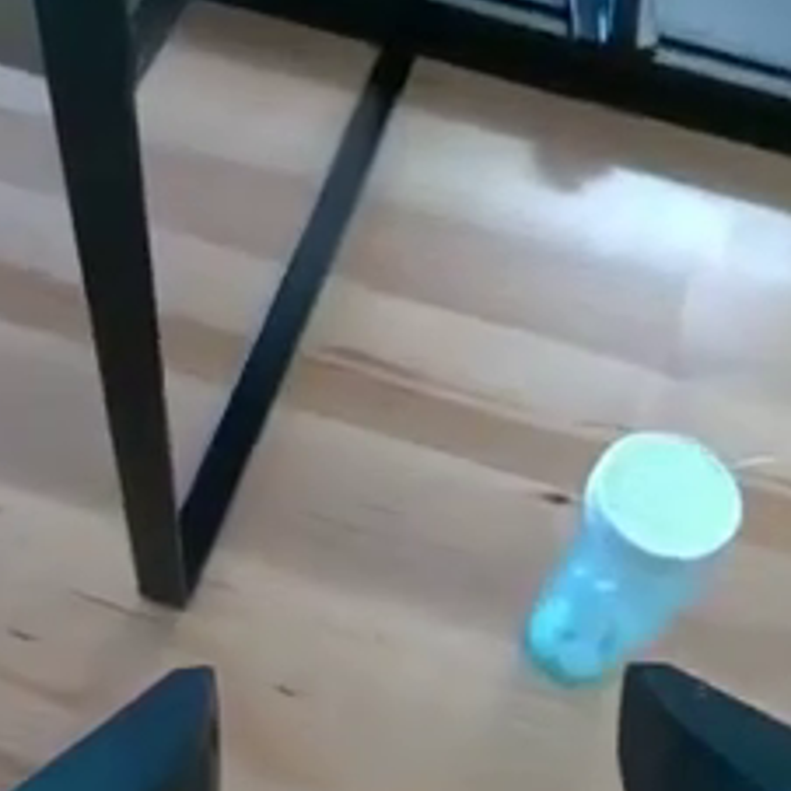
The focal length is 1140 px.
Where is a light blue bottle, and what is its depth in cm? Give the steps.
Location: (628, 551)
Endpoints: (573, 534), (695, 595)
Size in the image = sqrt((695 - 573)^2 + (595 - 534)^2) = 136 px
Physical size ≈ 2.5 cm
Depth = focal length * physical size / size in the image = 1140 * 2.5 / 136 = 21.0 cm
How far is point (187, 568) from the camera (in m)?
0.253
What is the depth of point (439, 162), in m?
0.332
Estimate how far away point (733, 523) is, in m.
0.198
